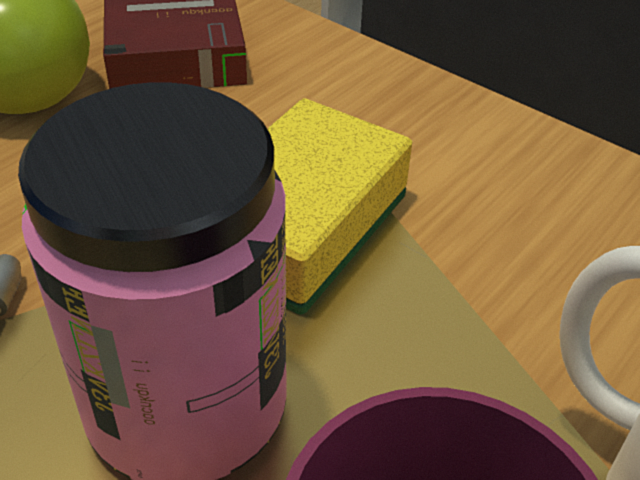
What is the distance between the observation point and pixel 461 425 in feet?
0.749

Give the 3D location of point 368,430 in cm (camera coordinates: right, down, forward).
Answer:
(1.3, 5.3, 22.5)

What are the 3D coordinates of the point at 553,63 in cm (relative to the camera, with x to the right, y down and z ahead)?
(21.9, -16.5, 75.8)

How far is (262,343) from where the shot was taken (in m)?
0.249

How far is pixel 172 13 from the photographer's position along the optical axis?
18.50 inches

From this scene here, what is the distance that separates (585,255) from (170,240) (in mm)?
234

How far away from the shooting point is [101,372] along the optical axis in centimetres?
23.7

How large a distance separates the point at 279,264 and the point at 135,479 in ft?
0.322

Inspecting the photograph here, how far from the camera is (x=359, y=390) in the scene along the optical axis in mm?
315

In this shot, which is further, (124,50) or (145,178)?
(124,50)

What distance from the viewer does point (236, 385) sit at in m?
0.250

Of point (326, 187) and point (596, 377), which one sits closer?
point (596, 377)

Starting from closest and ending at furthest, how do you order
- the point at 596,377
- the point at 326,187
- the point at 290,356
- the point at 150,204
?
1. the point at 150,204
2. the point at 596,377
3. the point at 290,356
4. the point at 326,187

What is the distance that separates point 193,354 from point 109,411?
1.66 inches

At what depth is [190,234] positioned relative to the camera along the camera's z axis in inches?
7.99

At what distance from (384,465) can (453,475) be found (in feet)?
0.073

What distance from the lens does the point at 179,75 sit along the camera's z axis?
45.3cm
